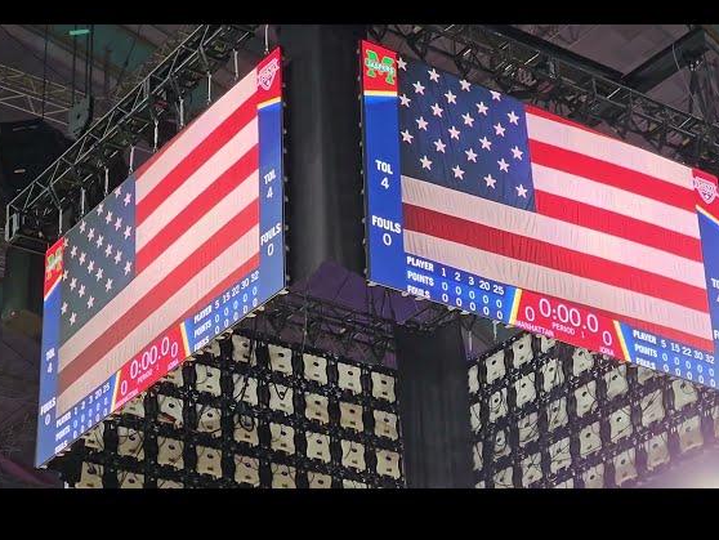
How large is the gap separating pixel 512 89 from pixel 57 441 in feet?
18.6

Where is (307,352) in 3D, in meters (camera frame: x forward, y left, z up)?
(17.04, 0.53, -0.84)

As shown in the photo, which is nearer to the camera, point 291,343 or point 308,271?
point 308,271

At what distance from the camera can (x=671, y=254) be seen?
1502cm

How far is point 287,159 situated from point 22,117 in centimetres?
1132

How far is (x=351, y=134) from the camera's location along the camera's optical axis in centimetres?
1349

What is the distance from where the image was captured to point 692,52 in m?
17.0

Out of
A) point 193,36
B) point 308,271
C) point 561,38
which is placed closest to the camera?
point 308,271

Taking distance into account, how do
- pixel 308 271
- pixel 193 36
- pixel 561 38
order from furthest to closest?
pixel 561 38
pixel 193 36
pixel 308 271

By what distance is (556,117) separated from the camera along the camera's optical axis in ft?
49.4

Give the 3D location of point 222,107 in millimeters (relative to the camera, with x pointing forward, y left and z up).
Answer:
(14391, 1177, 1392)

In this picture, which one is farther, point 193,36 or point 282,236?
point 193,36

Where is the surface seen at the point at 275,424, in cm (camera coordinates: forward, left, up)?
(1660, 83, -153)

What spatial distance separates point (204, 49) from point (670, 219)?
14.8ft

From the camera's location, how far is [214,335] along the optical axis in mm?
13563

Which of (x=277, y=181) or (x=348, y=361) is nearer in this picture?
(x=277, y=181)

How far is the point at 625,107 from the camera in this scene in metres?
16.3

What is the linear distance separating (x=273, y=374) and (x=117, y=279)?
2154 mm

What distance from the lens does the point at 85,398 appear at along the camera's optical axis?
1530 centimetres

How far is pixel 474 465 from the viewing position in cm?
1718

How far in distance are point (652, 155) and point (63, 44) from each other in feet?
31.9

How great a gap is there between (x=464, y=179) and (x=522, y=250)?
0.76 meters

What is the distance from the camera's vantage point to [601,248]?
47.6 feet
